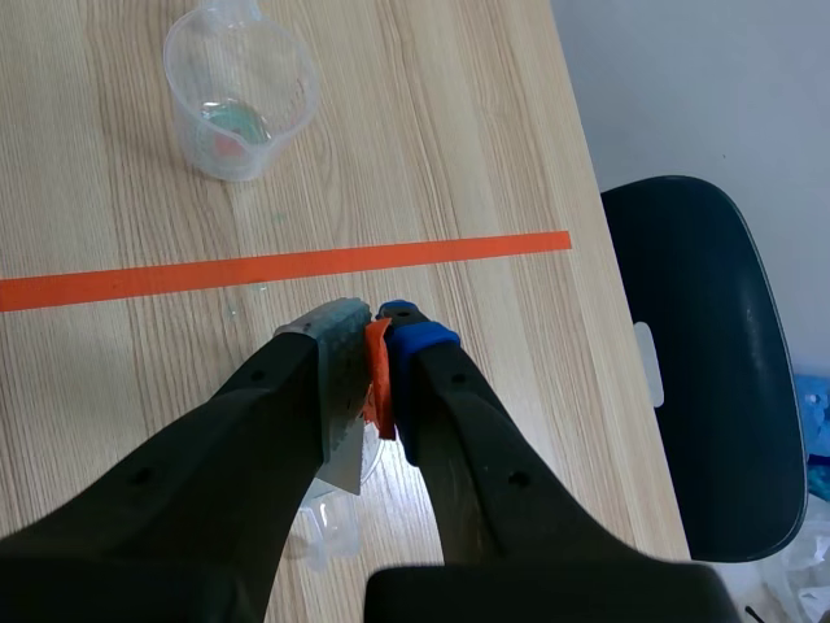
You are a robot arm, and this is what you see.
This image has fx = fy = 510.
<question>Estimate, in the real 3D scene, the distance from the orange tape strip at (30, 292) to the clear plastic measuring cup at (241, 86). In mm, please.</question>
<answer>About 217 millimetres</answer>
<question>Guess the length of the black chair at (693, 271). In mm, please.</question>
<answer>About 441 millimetres</answer>
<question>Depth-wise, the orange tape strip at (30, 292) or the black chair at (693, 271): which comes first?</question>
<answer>The orange tape strip</answer>
